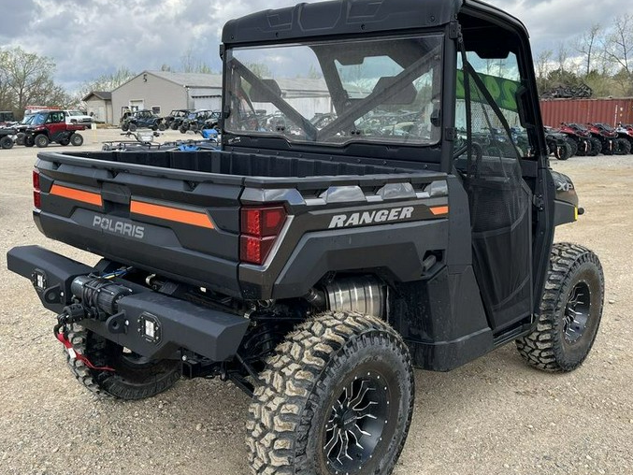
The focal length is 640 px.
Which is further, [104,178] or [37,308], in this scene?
[37,308]

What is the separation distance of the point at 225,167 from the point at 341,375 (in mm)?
1894

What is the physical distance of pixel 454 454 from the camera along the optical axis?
3.29 metres

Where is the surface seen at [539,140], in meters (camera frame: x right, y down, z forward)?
(1.34, -0.58, 3.88)

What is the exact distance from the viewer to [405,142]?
127 inches

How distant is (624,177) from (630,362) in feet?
50.5

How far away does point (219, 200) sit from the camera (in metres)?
2.43

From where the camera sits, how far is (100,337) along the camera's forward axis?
11.5 ft

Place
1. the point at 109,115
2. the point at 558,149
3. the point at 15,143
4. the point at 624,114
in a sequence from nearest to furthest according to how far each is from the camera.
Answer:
1. the point at 558,149
2. the point at 15,143
3. the point at 624,114
4. the point at 109,115

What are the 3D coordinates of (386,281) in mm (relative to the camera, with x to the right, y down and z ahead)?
(350, 222, 3211)

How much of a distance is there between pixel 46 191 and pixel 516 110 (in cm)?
267

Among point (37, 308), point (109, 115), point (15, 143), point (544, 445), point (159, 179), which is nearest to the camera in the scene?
point (159, 179)

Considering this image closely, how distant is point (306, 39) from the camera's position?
3.57 metres

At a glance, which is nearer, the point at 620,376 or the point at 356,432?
the point at 356,432

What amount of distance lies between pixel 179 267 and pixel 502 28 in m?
2.14

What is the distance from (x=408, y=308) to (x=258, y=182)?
1261 mm

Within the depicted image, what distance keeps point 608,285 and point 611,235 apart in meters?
3.21

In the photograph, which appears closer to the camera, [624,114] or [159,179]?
[159,179]

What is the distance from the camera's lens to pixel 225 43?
3.96 m

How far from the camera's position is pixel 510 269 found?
141 inches

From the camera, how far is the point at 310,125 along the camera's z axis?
3682mm

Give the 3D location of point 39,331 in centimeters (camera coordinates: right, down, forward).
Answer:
(-213, 72, 484)

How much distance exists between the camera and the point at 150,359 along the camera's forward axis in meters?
3.20
